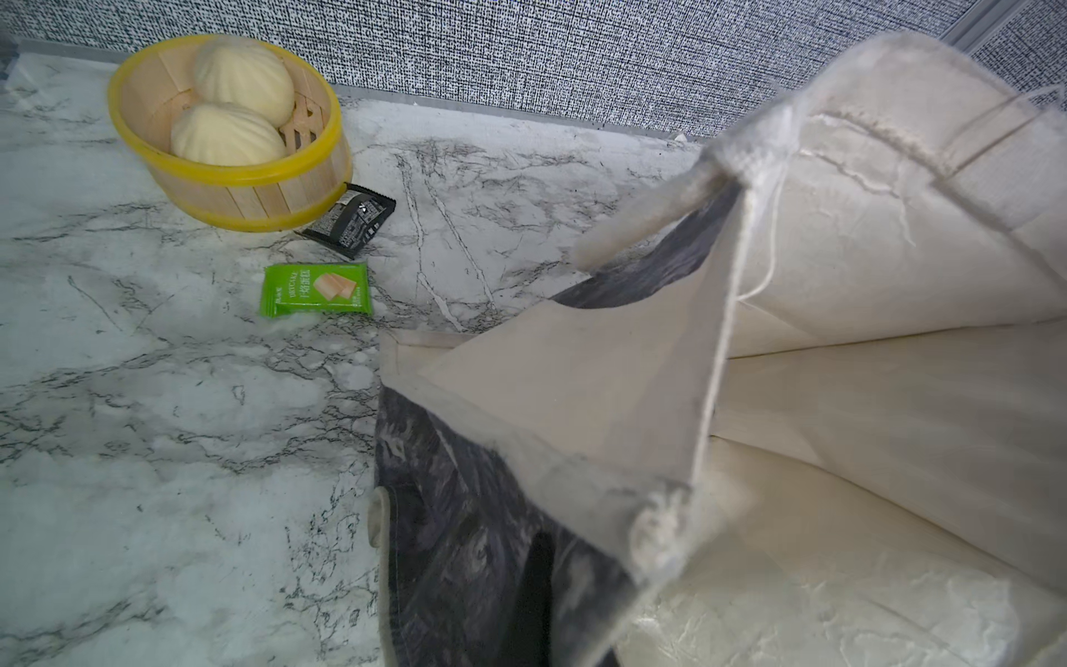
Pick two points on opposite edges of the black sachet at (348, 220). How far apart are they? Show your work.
Physical size ≈ 7.0 cm
Opposite edges: (325, 246), (375, 192)
Size in pixels = sqrt((375 - 325)^2 + (246 - 192)^2) = 74 px
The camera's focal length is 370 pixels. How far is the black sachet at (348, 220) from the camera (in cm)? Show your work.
Distance from the camera = focal length * physical size / size in pixels = 370 * 7.0 / 74 = 35.0 cm
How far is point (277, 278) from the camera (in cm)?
31.3
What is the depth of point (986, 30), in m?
0.566
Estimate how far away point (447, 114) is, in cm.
46.7
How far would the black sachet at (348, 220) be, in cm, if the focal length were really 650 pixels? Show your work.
Distance from the camera = focal length * physical size / size in pixels = 650 * 7.0 / 74 = 61.5 cm
